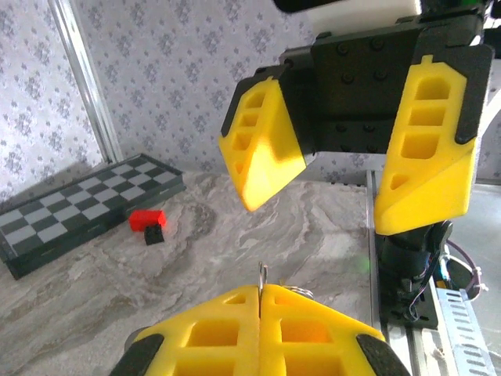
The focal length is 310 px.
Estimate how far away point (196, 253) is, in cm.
53.2
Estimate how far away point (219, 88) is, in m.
0.744
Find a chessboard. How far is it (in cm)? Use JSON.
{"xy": [44, 227], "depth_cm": 55.3}
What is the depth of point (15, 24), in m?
0.652
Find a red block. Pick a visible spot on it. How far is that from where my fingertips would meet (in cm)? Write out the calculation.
Where the fingertips would meet: at (258, 304), depth ~ 9.3 cm
Red block: at (142, 218), depth ~ 57.8 cm
Forward = object depth - fingertip depth = 57.8 - 9.3 = 48.5 cm
Right of the fingertips ~ -21.3 cm
Down from the fingertips ~ 2.2 cm
Total distance = sqrt(forward**2 + right**2 + down**2) = sqrt(48.5**2 + (-21.3)**2 + 2.2**2) = 53.0 cm
